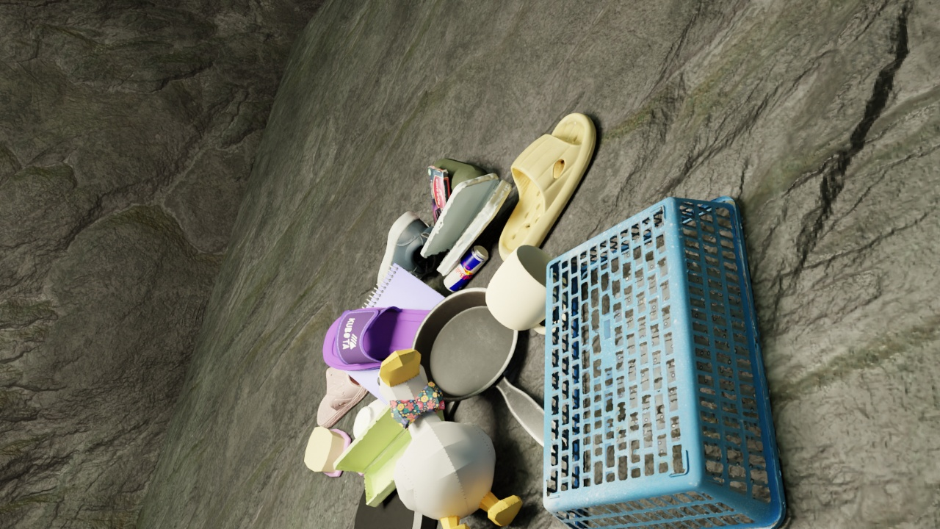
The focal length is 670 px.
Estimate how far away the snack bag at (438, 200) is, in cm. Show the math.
Opposite edges: (428, 167), (435, 226)
True span ≈ 11.1 cm
Span in pixels = sqrt((435 - 428)^2 + (226 - 167)^2) = 59 px
Distance from the camera = focal length * true span / span in pixels = 670 * 11.1 / 59 = 126.1 cm
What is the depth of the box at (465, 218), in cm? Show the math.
Opposite edges: (505, 180), (437, 270)
True span ≈ 19.2 cm
Span in pixels = sqrt((505 - 437)^2 + (270 - 180)^2) = 113 px
Distance from the camera = focal length * true span / span in pixels = 670 * 19.2 / 113 = 113.8 cm
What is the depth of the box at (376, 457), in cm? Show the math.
Opposite edges: (336, 469), (393, 412)
True span ≈ 12.6 cm
Span in pixels = sqrt((393 - 336)^2 + (469 - 412)^2) = 81 px
Distance from the camera = focal length * true span / span in pixels = 670 * 12.6 / 81 = 104.2 cm
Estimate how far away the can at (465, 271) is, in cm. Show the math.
Opposite edges: (485, 248), (447, 289)
True span ≈ 9.7 cm
Span in pixels = sqrt((485 - 447)^2 + (289 - 248)^2) = 56 px
Distance from the camera = focal length * true span / span in pixels = 670 * 9.7 / 56 = 116.1 cm
